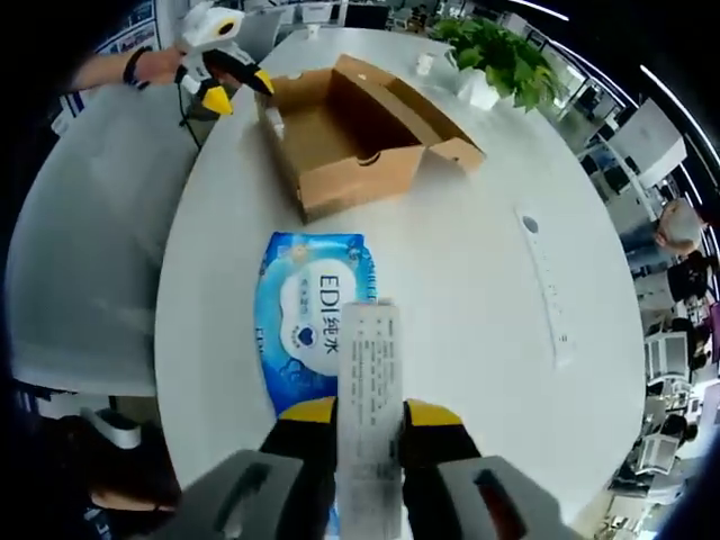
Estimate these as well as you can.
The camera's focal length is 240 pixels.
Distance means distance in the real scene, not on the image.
distance from pixel (330, 186) to pixel (459, 240) - 18.9 centimeters
distance from pixel (411, 415) to pixel (223, 224) - 30.8 centimeters
distance from pixel (218, 384) to pixel (502, 271) - 39.4 centimeters
closer one (pixel (233, 407), pixel (459, 240)) - pixel (233, 407)
depth to pixel (330, 186) - 23.3 centimeters
